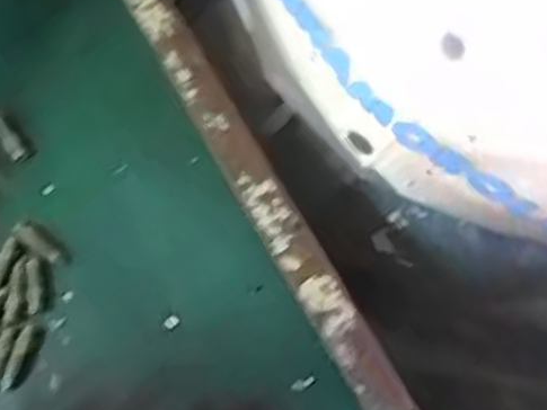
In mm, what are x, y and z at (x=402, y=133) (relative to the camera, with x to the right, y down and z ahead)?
(48, -27, 313)

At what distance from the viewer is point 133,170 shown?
1.287 feet

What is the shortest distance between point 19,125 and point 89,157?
0.039 metres

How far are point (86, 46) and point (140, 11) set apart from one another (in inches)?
1.35

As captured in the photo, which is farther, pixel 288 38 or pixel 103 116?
pixel 103 116

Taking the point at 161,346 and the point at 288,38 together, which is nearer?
the point at 288,38

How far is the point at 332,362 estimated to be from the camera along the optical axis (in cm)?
37.4

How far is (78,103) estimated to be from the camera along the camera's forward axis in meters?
0.404

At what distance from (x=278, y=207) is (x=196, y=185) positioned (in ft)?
0.132

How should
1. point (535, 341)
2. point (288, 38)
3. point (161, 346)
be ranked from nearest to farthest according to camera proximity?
point (288, 38)
point (161, 346)
point (535, 341)

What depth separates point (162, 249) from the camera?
0.383 metres

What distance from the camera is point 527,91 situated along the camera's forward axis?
0.266 meters

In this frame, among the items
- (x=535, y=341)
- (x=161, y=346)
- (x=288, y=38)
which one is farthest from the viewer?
(x=535, y=341)

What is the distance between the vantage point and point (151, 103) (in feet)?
1.325

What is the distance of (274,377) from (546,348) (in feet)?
0.738

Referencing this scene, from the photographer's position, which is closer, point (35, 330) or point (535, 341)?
point (35, 330)

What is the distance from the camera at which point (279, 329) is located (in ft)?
1.234

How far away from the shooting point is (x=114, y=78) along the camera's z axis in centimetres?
40.8

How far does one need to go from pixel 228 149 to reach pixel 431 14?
148 mm

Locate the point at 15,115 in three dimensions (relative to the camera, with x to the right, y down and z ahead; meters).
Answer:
(-0.129, -0.044, 0.399)

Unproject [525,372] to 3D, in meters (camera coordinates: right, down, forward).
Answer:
(0.153, 0.102, 0.523)

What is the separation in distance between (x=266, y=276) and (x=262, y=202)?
0.116 feet

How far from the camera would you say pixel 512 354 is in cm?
52.7
